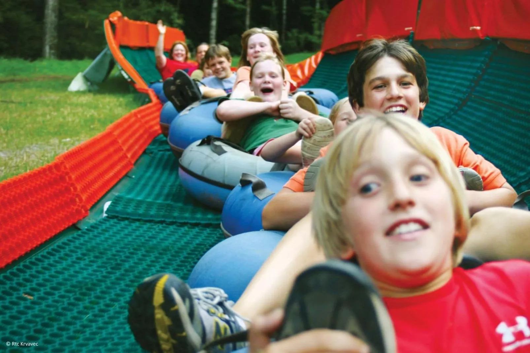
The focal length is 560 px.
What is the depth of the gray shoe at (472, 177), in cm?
196.1
